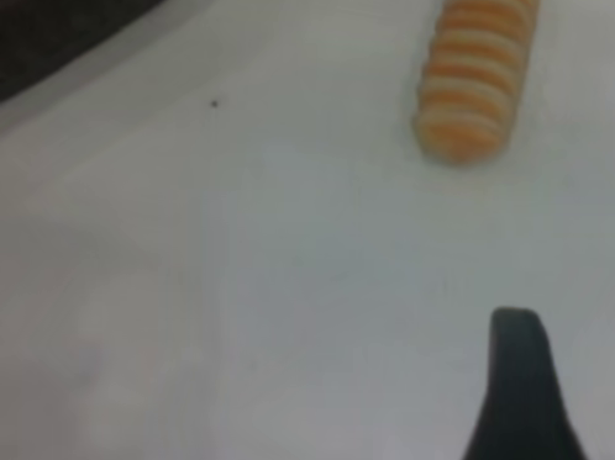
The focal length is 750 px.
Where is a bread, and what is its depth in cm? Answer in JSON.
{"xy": [479, 58], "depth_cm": 46.3}
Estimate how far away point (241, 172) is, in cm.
48.5
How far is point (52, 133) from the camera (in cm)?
50.2
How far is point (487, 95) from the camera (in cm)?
45.4
